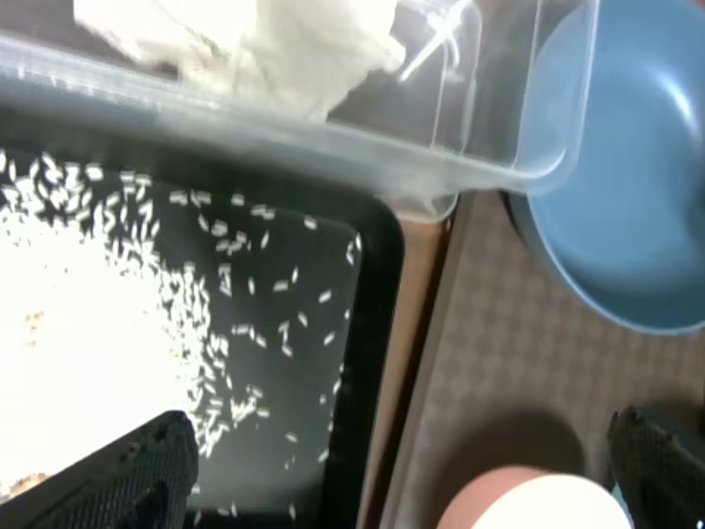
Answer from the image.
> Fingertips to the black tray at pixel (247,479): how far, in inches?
7.2
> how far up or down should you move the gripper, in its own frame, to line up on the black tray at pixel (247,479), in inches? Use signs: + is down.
5.2
